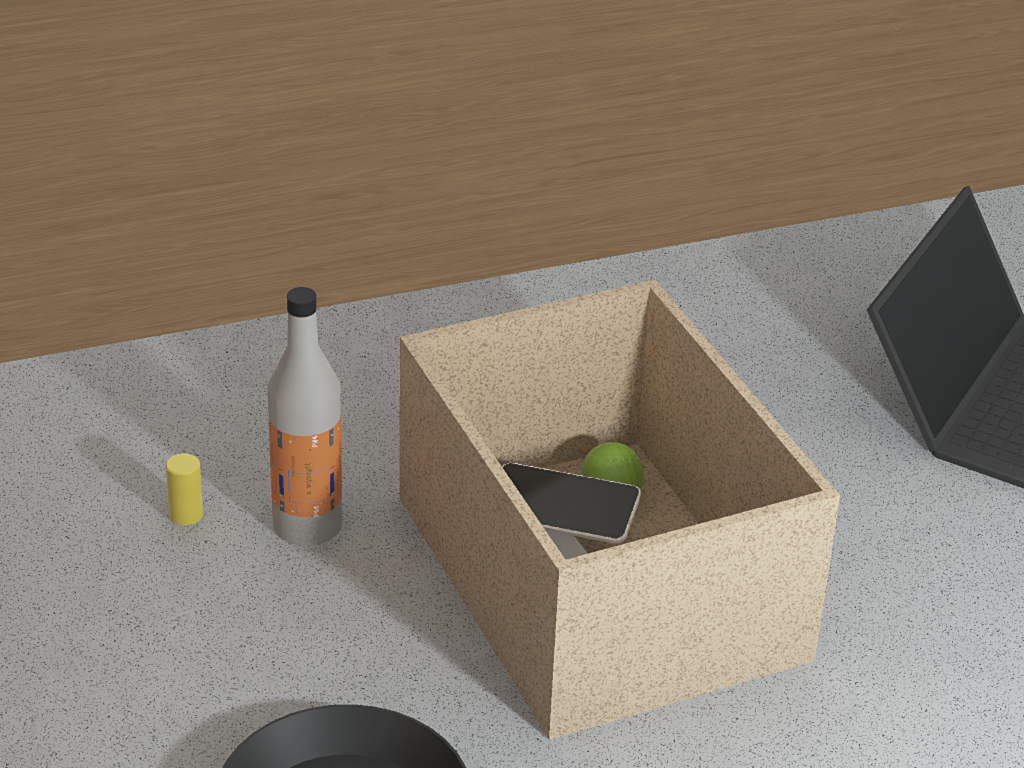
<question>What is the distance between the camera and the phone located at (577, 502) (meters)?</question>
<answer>It's 2.47 metres away.</answer>
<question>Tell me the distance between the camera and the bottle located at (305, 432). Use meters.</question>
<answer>It's 2.39 metres away.</answer>
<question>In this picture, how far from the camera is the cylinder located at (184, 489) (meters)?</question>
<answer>Looks like 2.47 metres.</answer>
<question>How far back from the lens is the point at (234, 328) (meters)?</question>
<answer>That's 2.80 metres.</answer>
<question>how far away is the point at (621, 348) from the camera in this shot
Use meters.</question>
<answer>2.55 metres from the camera.</answer>
